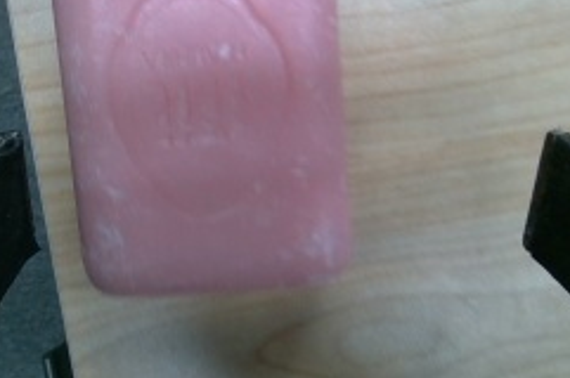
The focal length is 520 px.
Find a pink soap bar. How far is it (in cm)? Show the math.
Position in the image: (197, 83)
Edges: (65, 95), (339, 77)
Span in the image = sqrt((339 - 65)**2 + (95 - 77)**2) = 275 px
Physical span ~ 5.1 cm
Depth = focal length * physical span / span in the image = 520 * 5.1 / 275 = 9.6 cm
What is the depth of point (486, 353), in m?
0.124
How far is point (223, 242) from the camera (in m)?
0.094
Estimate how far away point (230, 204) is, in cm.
9.4
